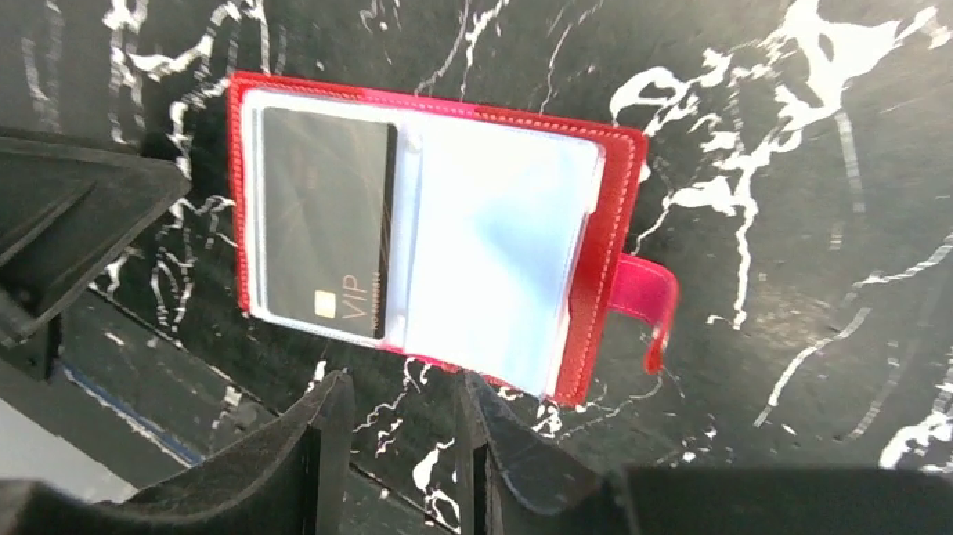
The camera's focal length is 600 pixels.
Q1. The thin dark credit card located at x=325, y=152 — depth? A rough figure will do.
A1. 22 cm

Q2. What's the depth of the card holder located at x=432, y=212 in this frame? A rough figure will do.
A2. 22 cm

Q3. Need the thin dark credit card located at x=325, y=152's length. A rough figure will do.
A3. 8 cm

